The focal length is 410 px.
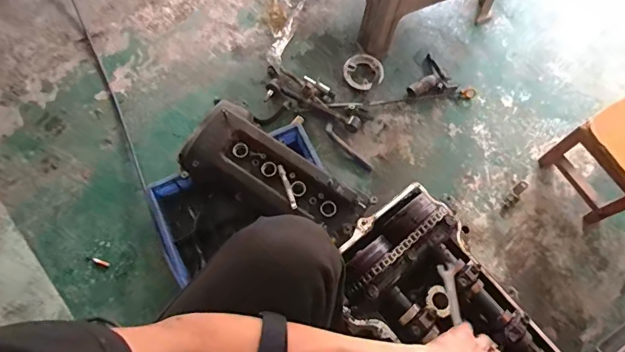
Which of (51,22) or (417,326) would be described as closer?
(417,326)

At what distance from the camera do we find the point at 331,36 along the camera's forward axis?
53.05 inches

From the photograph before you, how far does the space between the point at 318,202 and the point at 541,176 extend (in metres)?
0.689

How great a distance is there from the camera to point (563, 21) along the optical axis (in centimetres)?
140.3

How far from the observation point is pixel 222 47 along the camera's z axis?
4.412ft

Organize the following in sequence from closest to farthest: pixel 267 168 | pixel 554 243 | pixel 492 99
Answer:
pixel 267 168
pixel 554 243
pixel 492 99

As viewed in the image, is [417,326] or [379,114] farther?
[379,114]

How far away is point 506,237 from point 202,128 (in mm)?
874

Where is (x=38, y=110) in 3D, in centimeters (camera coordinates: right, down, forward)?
(-81.1, -19.3, 122.6)

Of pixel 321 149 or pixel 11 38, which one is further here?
pixel 11 38

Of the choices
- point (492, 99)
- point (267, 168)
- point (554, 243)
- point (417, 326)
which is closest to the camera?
point (417, 326)

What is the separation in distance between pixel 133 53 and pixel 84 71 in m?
0.156

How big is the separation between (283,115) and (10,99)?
32.54 inches

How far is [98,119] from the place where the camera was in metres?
1.209

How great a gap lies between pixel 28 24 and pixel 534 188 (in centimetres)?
168.4

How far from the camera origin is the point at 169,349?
0.316 metres

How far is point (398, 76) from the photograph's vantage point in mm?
1282

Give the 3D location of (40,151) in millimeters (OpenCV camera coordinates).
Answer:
(-782, -69, 1192)

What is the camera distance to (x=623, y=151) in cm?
99.0

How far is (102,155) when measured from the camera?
1.190 metres

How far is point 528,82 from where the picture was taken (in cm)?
134.2

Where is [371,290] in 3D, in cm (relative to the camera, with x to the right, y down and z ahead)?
(7.5, 14.5, 52.6)

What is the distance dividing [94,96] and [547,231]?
4.477ft
